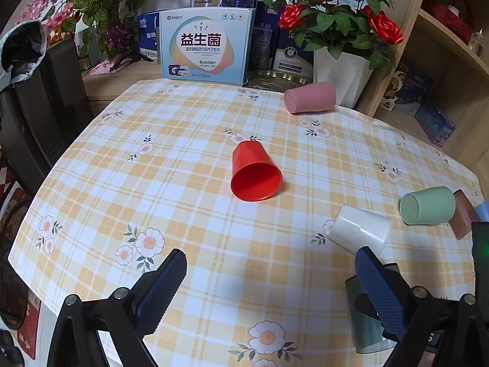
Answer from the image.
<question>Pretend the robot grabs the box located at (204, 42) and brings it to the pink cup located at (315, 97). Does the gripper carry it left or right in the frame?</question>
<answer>right</answer>
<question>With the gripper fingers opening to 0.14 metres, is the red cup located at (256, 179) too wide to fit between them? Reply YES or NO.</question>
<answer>NO</answer>
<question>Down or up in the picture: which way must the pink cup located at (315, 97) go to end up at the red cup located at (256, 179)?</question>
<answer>down</answer>
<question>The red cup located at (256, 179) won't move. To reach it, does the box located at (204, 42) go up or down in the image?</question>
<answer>down</answer>
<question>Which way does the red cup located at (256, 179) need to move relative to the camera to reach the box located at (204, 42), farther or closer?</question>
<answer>farther</answer>
